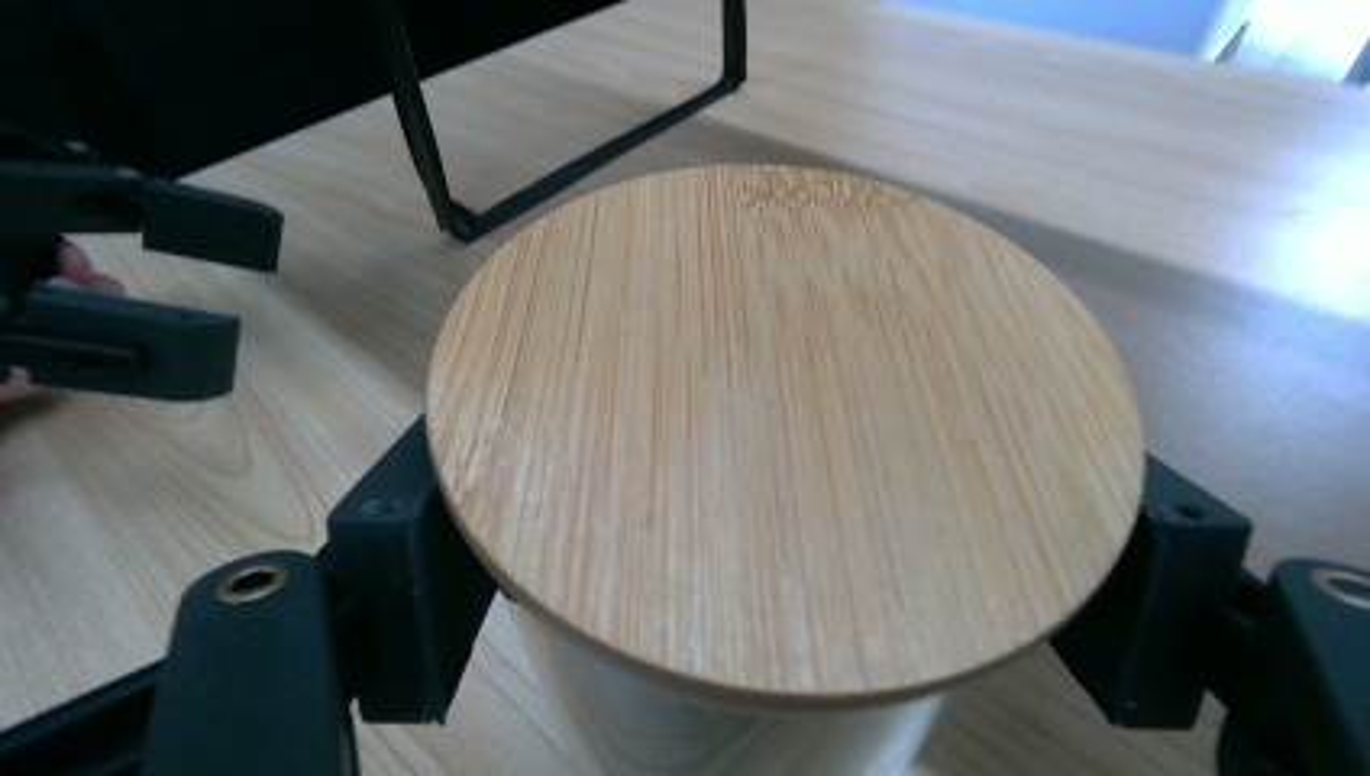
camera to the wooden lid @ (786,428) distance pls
I'd estimate 2.1 inches.

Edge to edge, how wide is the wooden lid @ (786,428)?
Close to 2.2 inches.

